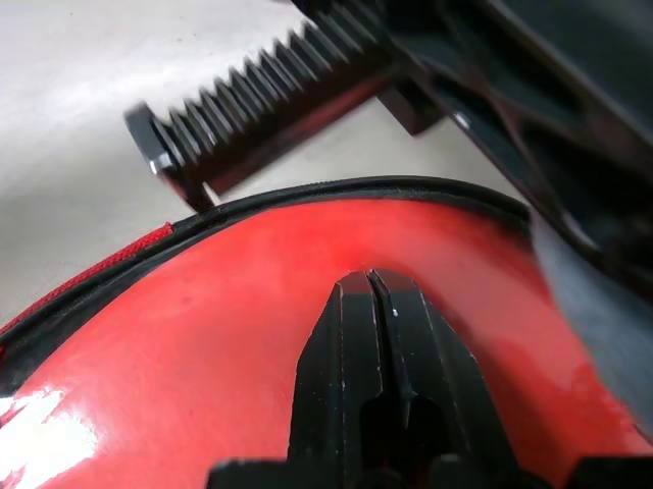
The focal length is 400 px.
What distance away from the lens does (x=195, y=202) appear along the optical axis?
0.352 ft

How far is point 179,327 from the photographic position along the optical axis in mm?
104

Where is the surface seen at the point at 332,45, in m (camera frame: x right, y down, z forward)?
(0.002, -0.044, 0.089)

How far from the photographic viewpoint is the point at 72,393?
0.097 m

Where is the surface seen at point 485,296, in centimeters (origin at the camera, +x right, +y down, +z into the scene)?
(4.2, 1.3, 10.3)

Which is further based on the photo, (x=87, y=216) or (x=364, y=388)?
(x=87, y=216)

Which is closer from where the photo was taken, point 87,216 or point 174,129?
point 174,129

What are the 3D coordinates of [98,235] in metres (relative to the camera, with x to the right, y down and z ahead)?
(-0.091, -0.004, 0.163)

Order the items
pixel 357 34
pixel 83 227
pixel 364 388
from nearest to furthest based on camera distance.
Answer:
pixel 364 388
pixel 357 34
pixel 83 227

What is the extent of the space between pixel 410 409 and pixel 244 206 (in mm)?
81

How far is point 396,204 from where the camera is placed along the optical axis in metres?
0.118

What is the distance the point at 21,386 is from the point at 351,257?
0.291 ft

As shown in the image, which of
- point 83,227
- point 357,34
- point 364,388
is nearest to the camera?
point 364,388

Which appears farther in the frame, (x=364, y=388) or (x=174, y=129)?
(x=174, y=129)

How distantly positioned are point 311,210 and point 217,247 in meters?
0.029

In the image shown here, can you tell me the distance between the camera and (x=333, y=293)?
0.089 metres

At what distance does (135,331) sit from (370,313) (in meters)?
0.064

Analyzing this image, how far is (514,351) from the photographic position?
0.092m

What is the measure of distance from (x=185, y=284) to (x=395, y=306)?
0.199 ft

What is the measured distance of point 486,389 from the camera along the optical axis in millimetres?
64

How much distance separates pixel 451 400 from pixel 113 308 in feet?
0.290

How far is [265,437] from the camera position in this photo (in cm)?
8.9

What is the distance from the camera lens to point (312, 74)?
8.9 cm
